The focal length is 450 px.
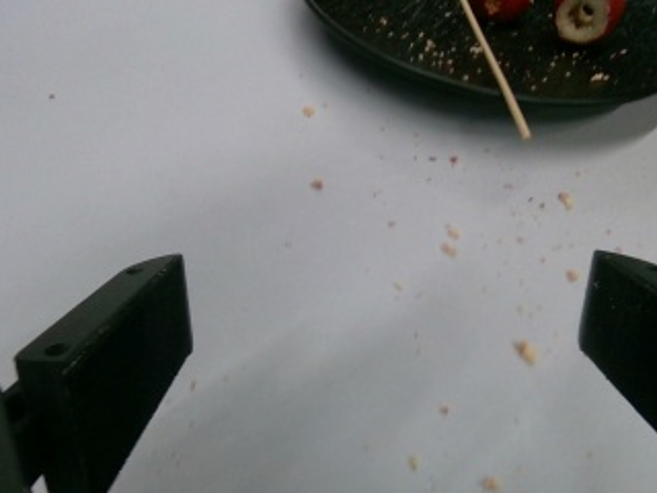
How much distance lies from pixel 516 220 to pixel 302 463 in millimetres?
113

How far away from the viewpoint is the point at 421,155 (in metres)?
0.182

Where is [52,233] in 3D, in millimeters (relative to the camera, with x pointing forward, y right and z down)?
(151, -92, -4)

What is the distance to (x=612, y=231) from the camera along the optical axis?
0.165 metres

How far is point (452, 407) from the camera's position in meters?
0.125

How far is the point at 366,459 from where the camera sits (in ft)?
0.380

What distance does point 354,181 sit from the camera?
172mm

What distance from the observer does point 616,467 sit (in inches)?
4.62

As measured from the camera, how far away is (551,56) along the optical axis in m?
0.213

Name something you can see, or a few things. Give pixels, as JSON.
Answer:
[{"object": "skewer", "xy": [493, 66]}]

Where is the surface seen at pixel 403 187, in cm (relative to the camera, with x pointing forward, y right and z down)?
(17.1, 2.9, -2.3)

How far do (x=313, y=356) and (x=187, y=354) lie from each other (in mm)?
47

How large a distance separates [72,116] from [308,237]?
0.372 ft

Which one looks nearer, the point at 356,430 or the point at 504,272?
the point at 356,430

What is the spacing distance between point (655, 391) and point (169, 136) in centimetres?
17.4

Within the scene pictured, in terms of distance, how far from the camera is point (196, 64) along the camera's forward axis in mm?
208

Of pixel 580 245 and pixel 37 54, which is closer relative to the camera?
pixel 580 245

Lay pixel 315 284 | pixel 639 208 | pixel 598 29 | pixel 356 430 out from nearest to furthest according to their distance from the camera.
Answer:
pixel 356 430
pixel 315 284
pixel 639 208
pixel 598 29
